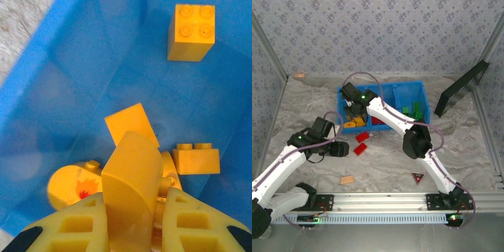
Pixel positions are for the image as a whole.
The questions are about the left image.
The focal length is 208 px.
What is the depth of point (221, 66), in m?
0.200
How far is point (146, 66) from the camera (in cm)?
20.1
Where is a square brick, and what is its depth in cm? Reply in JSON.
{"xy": [190, 31], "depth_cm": 16.2}
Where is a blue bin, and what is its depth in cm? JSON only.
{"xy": [41, 93], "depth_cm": 10.5}
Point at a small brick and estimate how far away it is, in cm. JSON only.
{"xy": [196, 158], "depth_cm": 16.3}
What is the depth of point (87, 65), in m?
0.141
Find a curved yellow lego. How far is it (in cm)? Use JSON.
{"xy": [131, 173], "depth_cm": 7.2}
